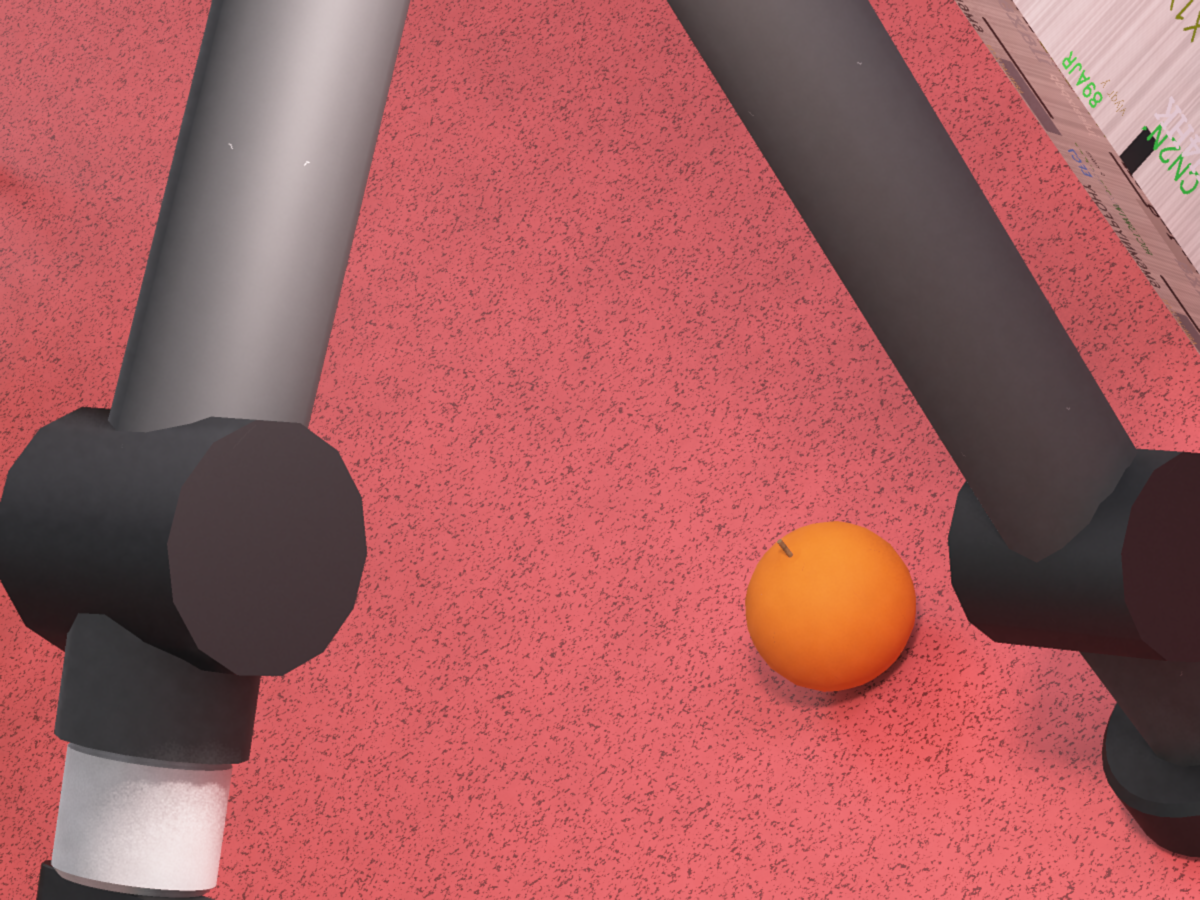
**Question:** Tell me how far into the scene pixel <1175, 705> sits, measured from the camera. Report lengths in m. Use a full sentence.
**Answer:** The image puts pixel <1175, 705> at a depth of 2.05 metres.

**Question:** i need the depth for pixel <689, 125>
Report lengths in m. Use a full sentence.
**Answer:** The camera sees pixel <689, 125> at a depth of 2.69 metres.

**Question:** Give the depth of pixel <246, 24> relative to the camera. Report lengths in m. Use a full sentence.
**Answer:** From the lens, pixel <246, 24> is about 1.69 metres away.

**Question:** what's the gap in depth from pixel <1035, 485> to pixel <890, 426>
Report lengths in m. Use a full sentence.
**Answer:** Depth-wise, pixel <890, 426> exceeds pixel <1035, 485> by 0.43 metres.

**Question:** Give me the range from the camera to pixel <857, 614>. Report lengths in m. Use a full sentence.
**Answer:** From the lens, pixel <857, 614> is about 2.24 metres away.

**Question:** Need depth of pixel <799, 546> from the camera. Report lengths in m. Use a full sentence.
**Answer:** Pixel <799, 546> appears at a camera distance of 2.26 metres.

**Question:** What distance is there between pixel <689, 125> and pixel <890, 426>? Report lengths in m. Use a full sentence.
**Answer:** The Euclidean distance from pixel <689, 125> to pixel <890, 426> measures 0.33 metres.

